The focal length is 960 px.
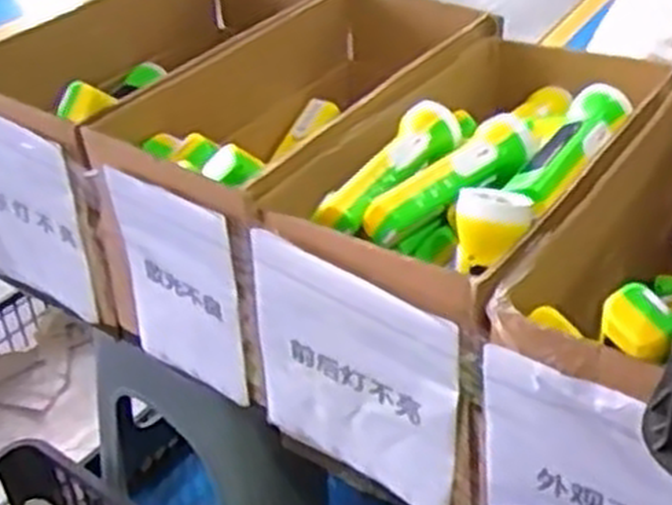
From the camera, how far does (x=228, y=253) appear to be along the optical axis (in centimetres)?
79.8

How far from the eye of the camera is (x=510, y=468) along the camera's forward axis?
70.0 cm

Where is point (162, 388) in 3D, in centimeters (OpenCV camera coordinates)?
(-18.3, 14.4, 102.1)

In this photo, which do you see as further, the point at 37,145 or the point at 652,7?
the point at 652,7

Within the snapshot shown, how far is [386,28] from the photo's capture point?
114.9 cm

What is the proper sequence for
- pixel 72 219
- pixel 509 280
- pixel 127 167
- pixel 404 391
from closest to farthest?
pixel 509 280 < pixel 404 391 < pixel 127 167 < pixel 72 219

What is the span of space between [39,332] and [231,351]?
0.95 metres

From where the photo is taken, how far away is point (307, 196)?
81.4 cm

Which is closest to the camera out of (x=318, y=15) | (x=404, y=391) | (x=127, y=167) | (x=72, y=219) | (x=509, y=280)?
(x=509, y=280)

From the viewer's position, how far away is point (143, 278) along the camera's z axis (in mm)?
896

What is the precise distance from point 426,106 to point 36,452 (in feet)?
2.27

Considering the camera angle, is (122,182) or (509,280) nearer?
(509,280)

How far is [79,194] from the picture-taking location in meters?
0.88

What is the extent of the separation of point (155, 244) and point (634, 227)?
0.42 m

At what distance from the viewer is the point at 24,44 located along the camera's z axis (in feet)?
3.34

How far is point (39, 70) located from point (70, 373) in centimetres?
76.6

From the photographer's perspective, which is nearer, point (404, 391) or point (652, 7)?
point (404, 391)

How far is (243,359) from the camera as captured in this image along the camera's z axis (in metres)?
0.87

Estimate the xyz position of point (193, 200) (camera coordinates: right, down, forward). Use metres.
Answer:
(-0.116, -0.042, 0.780)

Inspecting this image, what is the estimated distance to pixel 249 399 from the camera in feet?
2.93

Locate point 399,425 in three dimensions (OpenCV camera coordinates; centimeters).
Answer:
(5.0, 13.7, 76.0)

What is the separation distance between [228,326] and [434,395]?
8.85 inches

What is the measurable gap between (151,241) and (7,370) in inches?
37.42
